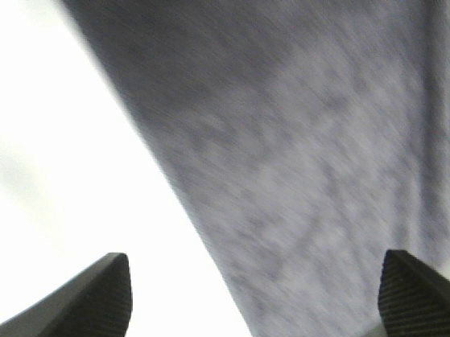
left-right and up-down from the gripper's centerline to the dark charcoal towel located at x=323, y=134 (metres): right: 0.046 / up: 0.006
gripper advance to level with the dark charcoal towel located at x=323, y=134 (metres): 0.149
